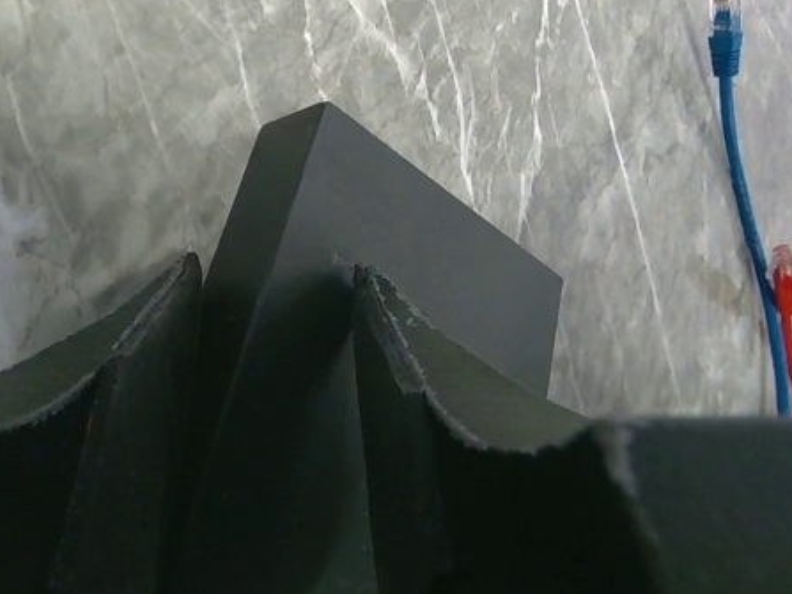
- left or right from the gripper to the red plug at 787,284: Right.
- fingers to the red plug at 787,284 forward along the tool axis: 0.108 m.
